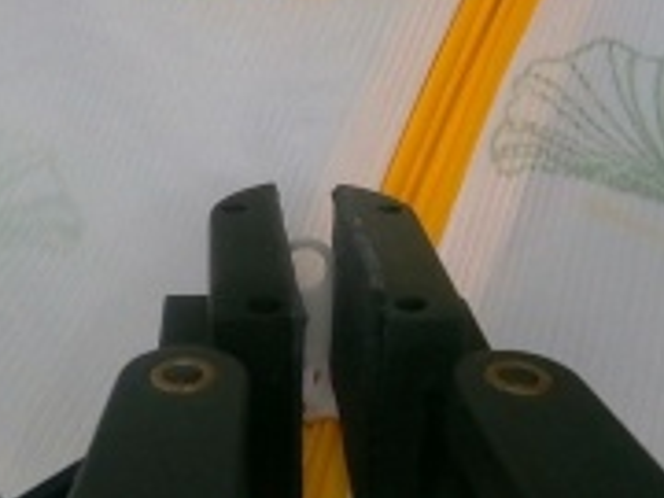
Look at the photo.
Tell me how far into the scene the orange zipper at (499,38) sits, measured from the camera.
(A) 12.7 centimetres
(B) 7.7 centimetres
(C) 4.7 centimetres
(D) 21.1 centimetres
A
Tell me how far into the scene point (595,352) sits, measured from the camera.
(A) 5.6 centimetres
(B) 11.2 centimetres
B
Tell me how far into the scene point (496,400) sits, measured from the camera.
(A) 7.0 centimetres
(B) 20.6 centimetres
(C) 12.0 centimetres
A
